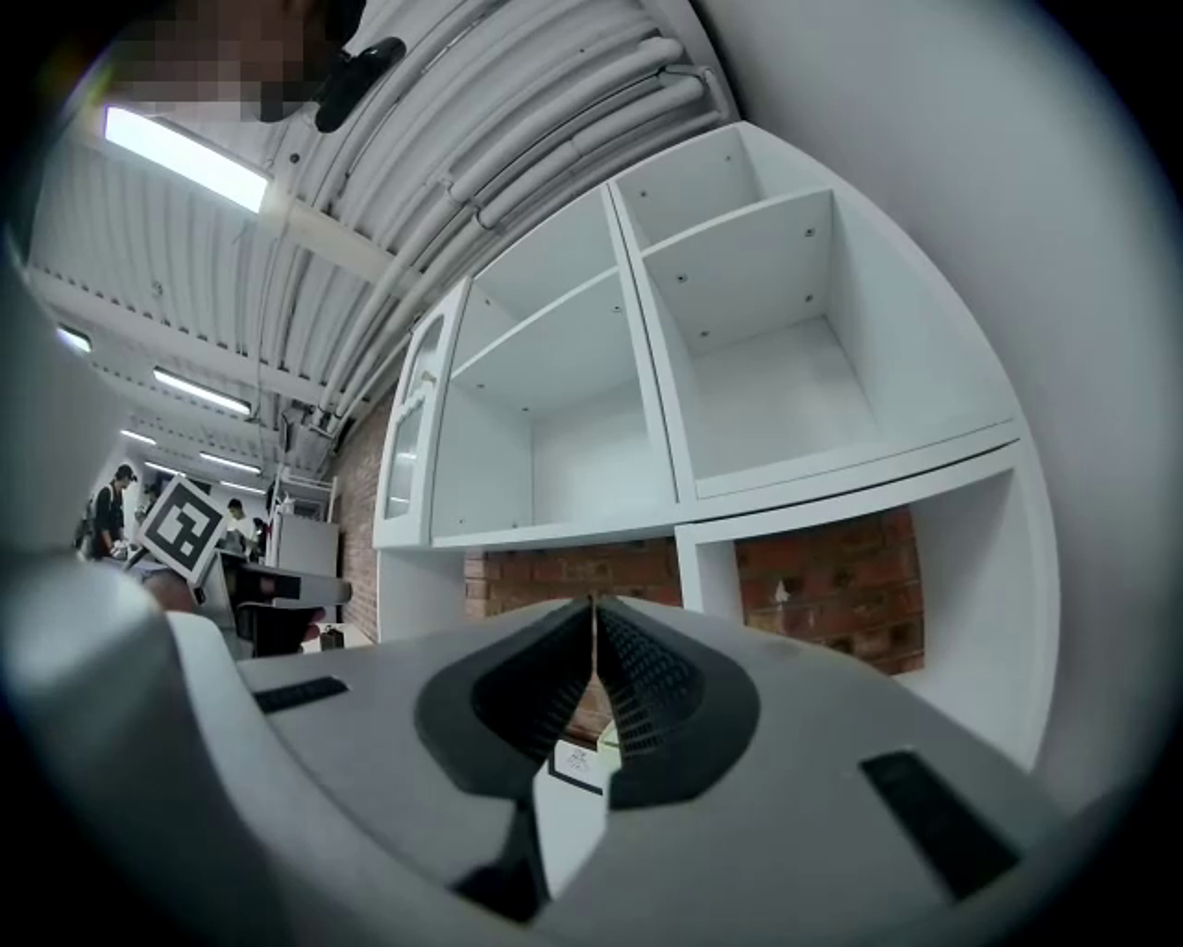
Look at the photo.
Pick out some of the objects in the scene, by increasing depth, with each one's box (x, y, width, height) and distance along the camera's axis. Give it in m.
- white cabinet: [373, 281, 97, 266], 0.501 m
- white cabinet: [433, 189, 242, 355], 0.670 m

